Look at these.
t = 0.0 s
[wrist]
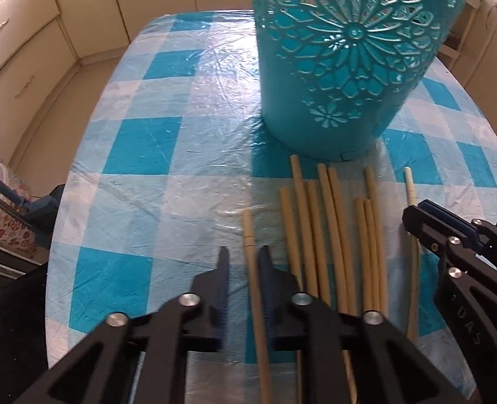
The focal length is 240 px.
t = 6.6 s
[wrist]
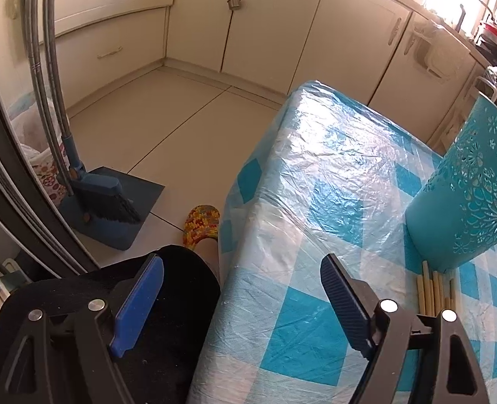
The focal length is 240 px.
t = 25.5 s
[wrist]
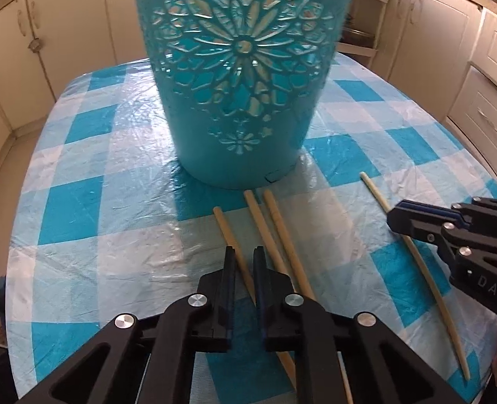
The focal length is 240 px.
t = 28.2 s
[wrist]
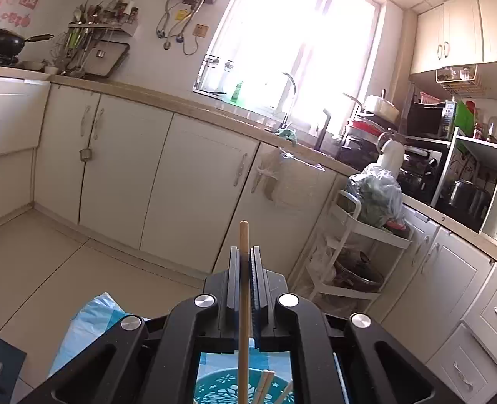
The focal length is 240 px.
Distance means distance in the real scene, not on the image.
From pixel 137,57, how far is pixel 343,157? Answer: 147.4 cm.
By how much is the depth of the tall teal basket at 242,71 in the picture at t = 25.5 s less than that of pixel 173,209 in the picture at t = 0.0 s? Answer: 5.4 cm.
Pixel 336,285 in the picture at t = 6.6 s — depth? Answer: 9.1 cm.
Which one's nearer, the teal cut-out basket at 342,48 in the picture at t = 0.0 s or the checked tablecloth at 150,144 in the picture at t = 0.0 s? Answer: The teal cut-out basket.
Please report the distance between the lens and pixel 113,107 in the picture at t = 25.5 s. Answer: 21.3 cm.
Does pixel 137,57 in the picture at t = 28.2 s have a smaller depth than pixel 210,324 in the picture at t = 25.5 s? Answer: No.
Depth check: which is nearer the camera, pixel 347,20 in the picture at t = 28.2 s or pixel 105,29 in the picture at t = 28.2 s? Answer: Pixel 105,29 in the picture at t = 28.2 s.
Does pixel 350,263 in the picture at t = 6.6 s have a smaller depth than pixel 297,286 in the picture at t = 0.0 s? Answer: No.
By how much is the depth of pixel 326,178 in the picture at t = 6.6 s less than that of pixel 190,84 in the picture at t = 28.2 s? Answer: 108.7 cm.
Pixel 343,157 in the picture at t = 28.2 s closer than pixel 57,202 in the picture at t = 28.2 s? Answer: No.
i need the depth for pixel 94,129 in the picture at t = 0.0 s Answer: 17.0 cm.
